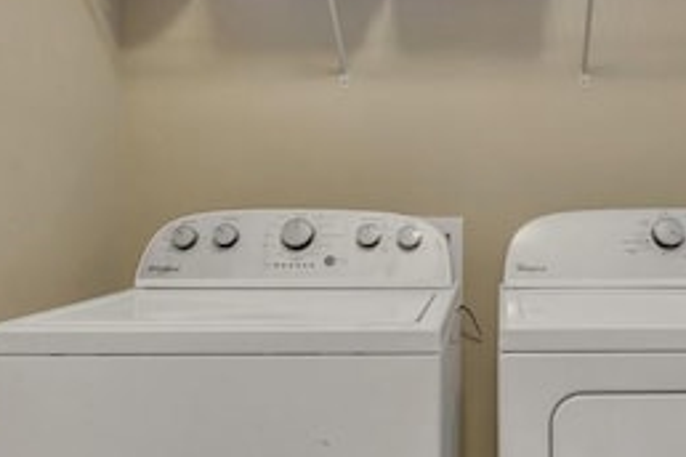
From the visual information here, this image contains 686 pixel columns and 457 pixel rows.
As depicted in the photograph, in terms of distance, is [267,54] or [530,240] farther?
[267,54]

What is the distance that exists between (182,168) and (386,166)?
546 millimetres

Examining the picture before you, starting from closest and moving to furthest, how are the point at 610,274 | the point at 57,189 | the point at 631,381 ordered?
the point at 631,381, the point at 610,274, the point at 57,189

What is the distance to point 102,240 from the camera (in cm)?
210

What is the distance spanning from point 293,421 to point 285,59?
1238mm

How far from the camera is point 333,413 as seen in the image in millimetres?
1073

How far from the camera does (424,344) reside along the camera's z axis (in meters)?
1.06

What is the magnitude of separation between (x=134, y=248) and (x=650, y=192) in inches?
54.7

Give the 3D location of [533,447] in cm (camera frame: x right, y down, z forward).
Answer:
(27, 31, 103)

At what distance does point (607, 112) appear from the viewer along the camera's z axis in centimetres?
189

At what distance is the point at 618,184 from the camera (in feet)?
6.19

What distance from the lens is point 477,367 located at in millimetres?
1994

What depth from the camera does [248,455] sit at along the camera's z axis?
110 centimetres

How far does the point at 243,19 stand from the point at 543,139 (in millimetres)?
863

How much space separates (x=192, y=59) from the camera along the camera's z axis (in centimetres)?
215

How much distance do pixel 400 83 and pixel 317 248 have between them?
1.80ft

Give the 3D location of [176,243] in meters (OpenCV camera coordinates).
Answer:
(-0.35, 0.03, 1.83)

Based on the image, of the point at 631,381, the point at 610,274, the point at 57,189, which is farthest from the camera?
the point at 57,189

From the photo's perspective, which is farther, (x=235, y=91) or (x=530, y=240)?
(x=235, y=91)

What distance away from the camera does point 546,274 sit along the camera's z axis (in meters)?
1.64

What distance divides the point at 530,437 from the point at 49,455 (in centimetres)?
67

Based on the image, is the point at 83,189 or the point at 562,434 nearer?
the point at 562,434

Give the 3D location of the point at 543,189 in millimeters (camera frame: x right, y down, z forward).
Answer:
(538, -103, 1933)
